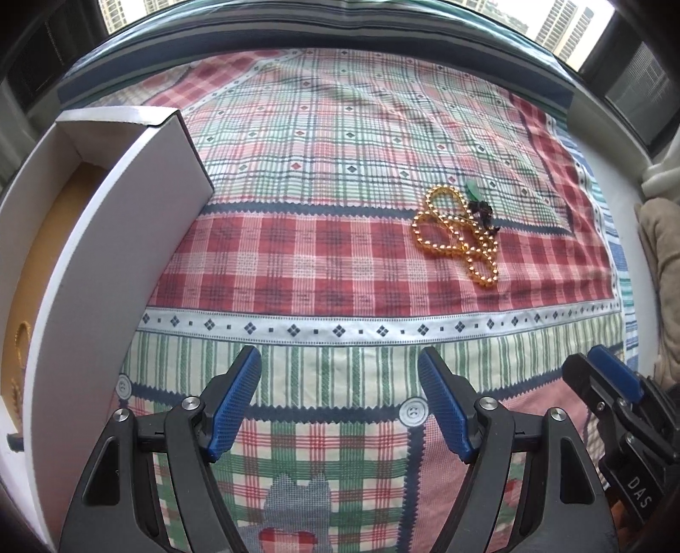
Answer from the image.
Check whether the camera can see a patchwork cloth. yes
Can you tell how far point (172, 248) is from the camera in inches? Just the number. 7.4
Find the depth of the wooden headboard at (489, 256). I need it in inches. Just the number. wooden headboard not visible
